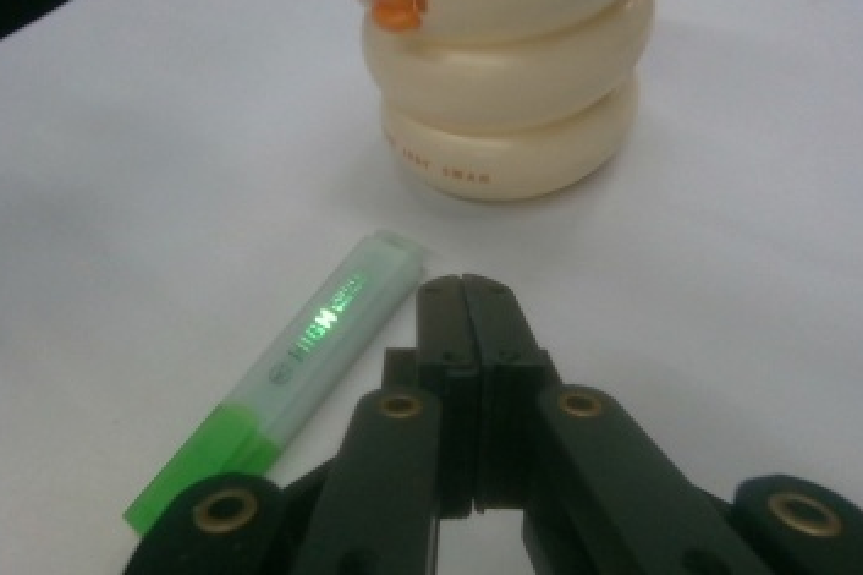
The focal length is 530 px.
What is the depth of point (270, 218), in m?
0.223
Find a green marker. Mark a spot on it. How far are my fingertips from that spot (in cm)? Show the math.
Where the fingertips would meet: pixel (454, 312), depth ≈ 11.2 cm
Green marker: pixel (238, 441), depth ≈ 14.9 cm
Forward = object depth − fingertip depth = 14.9 − 11.2 = 3.7 cm
Right of the fingertips ≈ -5.8 cm
Down from the fingertips ≈ 3.8 cm
Distance = √(forward² + right² + down²) = √(3.7² + (-5.8)² + 3.8²) = 7.9 cm
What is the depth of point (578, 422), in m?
0.066
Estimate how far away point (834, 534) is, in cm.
5.2
